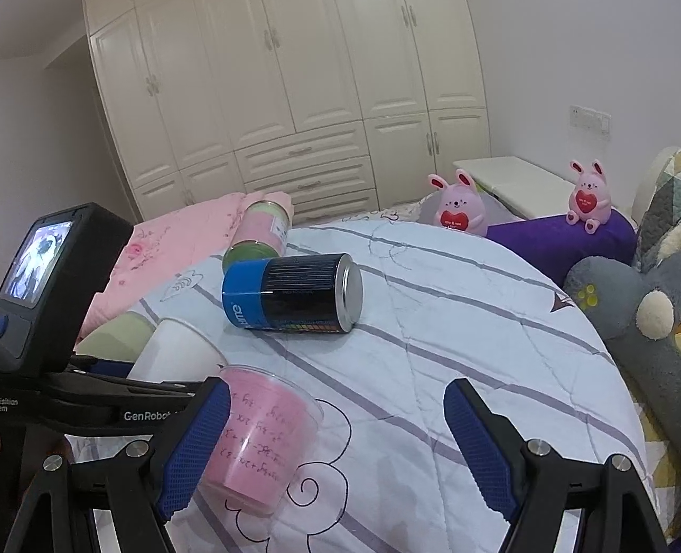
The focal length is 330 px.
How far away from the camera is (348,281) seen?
0.251 m

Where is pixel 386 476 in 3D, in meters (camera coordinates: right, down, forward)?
(0.026, 0.109, 0.153)

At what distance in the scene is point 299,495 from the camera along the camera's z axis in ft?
0.500

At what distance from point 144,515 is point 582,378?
0.242 meters

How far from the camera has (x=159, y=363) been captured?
19.5 cm

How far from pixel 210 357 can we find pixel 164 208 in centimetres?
211.9

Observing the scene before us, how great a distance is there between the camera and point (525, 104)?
4.147 ft

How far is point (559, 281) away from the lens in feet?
1.954

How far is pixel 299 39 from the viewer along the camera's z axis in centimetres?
148.2

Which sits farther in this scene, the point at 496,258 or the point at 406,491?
the point at 496,258

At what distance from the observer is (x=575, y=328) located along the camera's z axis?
206mm

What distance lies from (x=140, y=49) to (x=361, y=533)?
2363mm

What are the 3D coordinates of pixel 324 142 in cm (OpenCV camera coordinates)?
(-9.1, -79.0, 181.1)

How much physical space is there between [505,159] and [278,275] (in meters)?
1.653

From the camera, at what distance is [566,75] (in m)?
0.878

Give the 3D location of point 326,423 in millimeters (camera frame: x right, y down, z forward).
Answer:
(-9, 93, 193)

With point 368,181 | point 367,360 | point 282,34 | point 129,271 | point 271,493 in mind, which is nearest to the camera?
point 271,493

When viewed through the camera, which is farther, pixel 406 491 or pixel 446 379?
pixel 446 379

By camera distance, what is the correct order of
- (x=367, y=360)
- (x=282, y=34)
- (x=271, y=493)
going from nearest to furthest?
(x=271, y=493)
(x=367, y=360)
(x=282, y=34)

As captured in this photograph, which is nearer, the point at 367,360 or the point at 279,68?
the point at 367,360

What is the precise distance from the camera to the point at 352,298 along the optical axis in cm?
25.9

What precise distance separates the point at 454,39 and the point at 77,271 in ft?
6.969

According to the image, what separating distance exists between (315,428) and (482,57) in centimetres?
211.2
